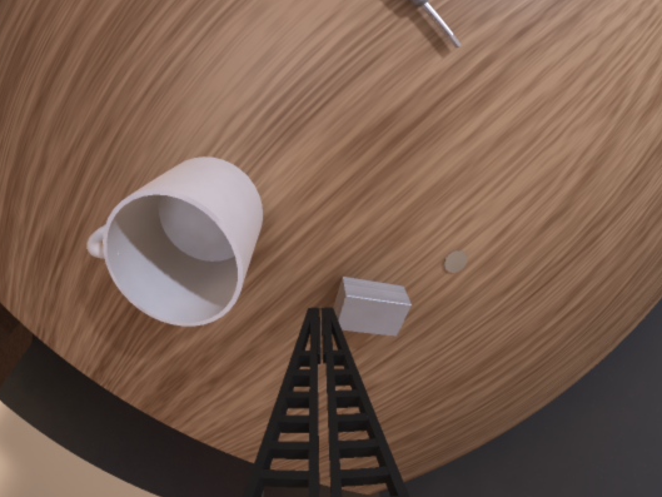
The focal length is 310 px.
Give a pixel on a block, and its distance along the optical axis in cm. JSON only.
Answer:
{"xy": [371, 307], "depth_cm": 25.2}

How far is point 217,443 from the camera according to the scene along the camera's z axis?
1.346 feet

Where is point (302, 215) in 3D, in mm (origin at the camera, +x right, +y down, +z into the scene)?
(-23, -26, 242)

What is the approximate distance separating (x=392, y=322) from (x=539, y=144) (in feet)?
0.69

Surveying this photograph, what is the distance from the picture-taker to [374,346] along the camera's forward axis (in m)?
0.31

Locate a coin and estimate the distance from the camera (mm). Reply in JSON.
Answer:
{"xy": [456, 261], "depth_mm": 269}

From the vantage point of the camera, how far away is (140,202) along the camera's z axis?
0.18m

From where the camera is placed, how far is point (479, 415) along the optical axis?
16.40 inches

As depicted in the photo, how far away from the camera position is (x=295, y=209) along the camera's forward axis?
239 mm

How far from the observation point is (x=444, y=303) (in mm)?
294

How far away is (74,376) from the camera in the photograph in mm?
1485

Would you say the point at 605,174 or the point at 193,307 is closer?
the point at 193,307

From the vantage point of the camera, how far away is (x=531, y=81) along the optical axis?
7.70 inches

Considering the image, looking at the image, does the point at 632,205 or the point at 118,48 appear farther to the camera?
the point at 632,205

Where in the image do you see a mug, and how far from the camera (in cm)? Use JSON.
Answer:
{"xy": [183, 242], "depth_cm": 24.1}

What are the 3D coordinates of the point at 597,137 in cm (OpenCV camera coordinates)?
(26.9, -11.4, 21.7)

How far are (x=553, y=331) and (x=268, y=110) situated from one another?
1.406 ft

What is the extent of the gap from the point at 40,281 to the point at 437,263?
44.3 centimetres

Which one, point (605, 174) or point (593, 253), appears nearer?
point (605, 174)

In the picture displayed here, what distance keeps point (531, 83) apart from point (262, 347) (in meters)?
0.36
